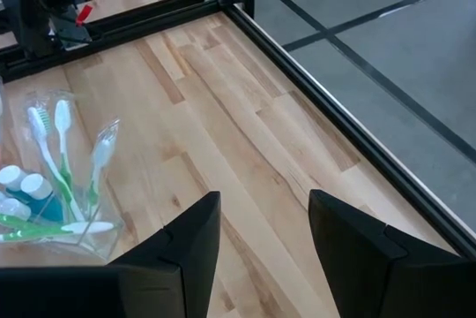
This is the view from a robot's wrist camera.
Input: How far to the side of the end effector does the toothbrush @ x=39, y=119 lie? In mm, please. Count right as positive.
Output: -204
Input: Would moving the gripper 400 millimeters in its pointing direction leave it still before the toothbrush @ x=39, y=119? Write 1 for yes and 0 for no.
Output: 0
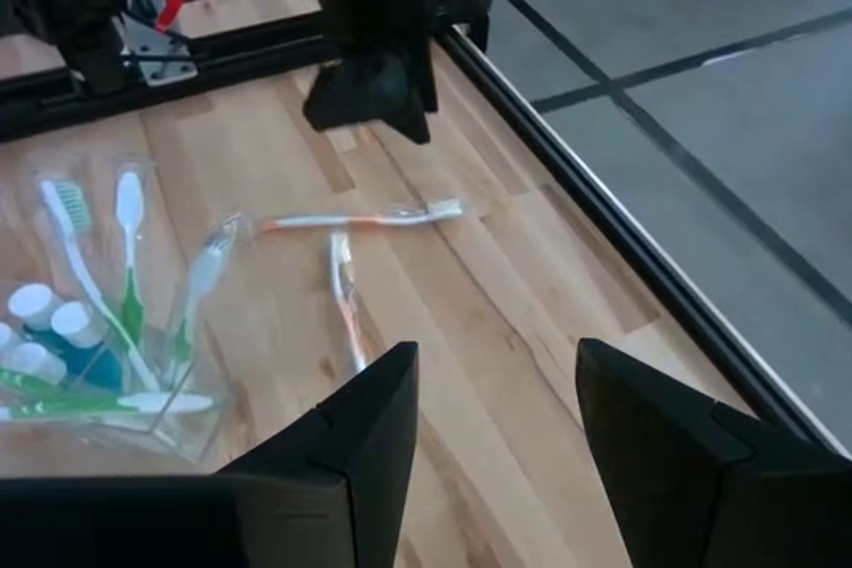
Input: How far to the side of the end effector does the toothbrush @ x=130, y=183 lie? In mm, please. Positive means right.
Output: -190
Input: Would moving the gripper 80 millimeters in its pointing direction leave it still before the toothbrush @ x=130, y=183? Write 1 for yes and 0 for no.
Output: 1
